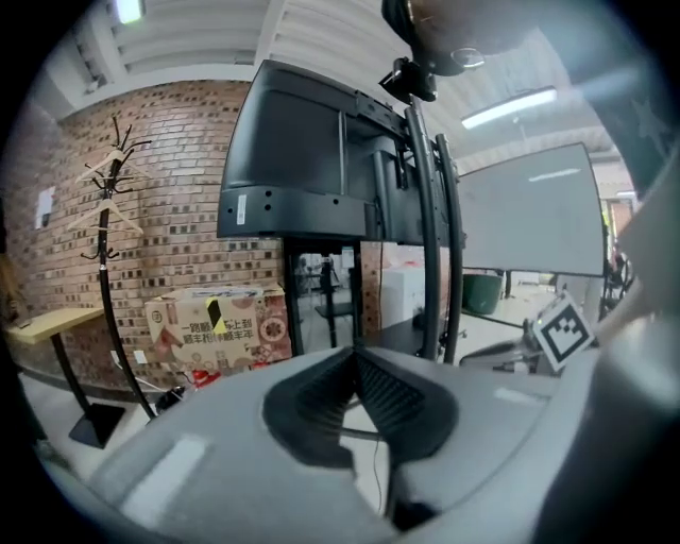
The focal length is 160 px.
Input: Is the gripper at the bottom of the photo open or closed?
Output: The gripper looks closed, with its two fingers meeting at their tips.
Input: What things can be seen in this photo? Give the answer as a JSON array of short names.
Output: ["black gripper fingers", "coat rack", "clothes hangers", "printed cardboard box", "brick wall", "back of a large black screen on a stand", "whiteboard", "table with a light wooden top", "black-and-white square marker", "dark green bin", "ceiling lights"]
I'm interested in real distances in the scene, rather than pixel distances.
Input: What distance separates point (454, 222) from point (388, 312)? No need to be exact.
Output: About 823 mm.
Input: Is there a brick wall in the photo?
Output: Yes, there is a brick wall on the left side and behind the screen.
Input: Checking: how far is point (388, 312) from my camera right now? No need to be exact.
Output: That's 1176 mm.
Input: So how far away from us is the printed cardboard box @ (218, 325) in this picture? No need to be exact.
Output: Roughly 482 mm.
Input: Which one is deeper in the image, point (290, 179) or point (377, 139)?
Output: I think point (377, 139).
